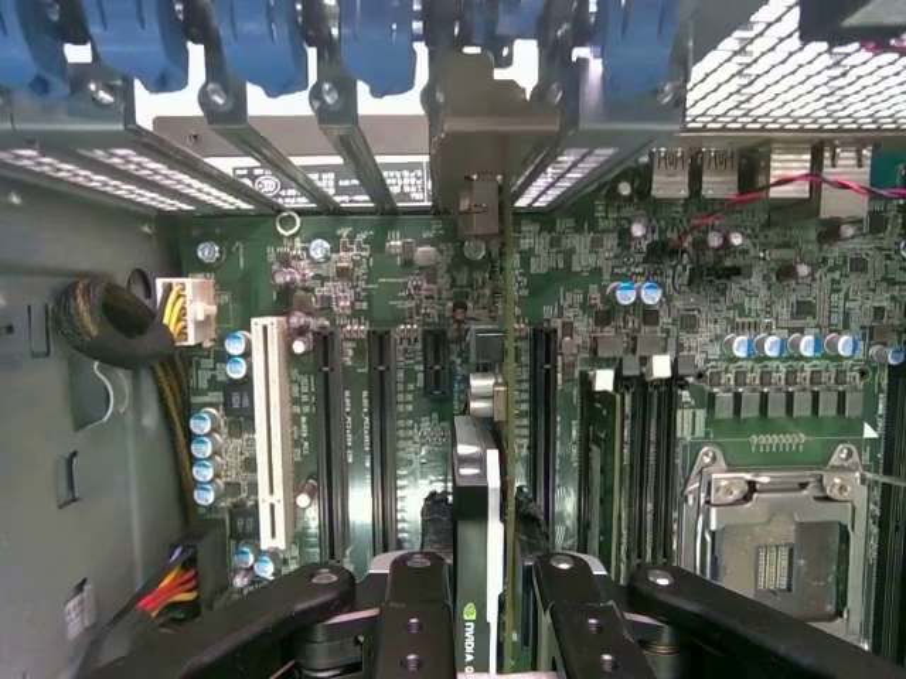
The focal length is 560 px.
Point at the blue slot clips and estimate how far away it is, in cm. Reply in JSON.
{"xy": [384, 43], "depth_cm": 8.7}
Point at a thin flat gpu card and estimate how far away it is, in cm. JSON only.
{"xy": [477, 511], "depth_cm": 13.3}
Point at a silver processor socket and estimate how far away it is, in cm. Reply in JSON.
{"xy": [779, 538], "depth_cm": 22.2}
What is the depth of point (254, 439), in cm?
21.5
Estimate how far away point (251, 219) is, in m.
0.209
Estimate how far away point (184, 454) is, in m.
0.212
